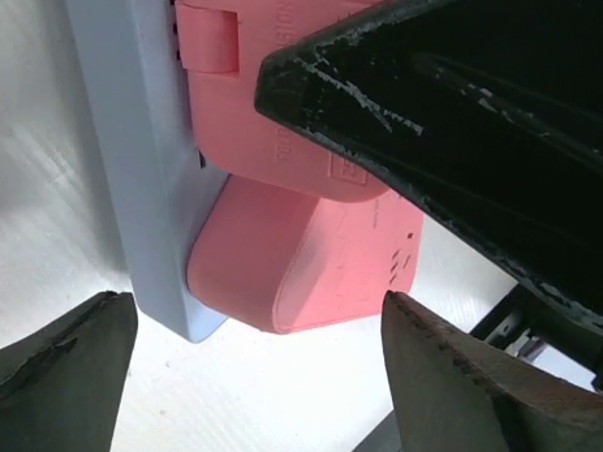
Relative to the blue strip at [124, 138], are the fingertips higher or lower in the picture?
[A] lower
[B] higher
A
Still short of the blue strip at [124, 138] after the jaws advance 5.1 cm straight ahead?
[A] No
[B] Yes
A
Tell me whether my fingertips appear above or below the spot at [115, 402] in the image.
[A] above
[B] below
A
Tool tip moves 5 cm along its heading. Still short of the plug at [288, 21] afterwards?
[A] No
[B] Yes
A
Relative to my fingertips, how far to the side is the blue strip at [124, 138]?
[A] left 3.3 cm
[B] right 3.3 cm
A
